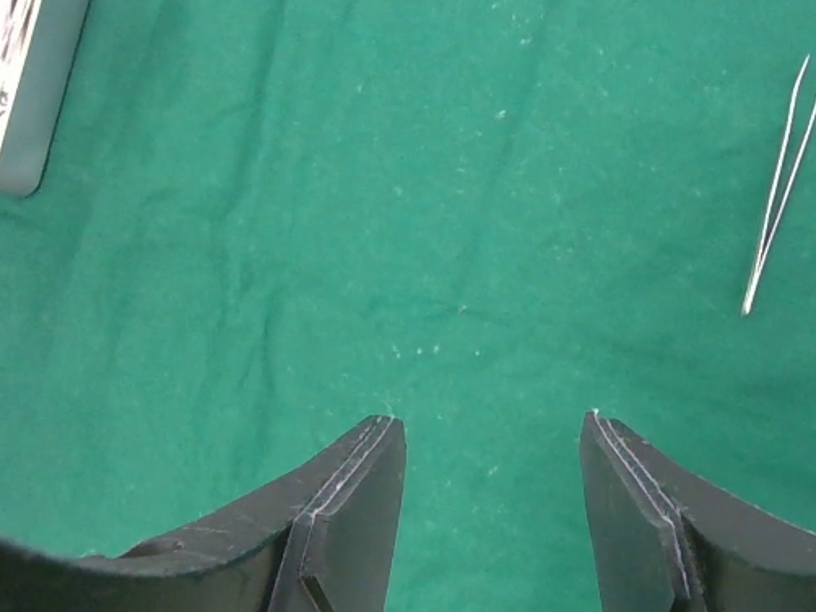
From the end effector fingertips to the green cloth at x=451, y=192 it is 20cm.
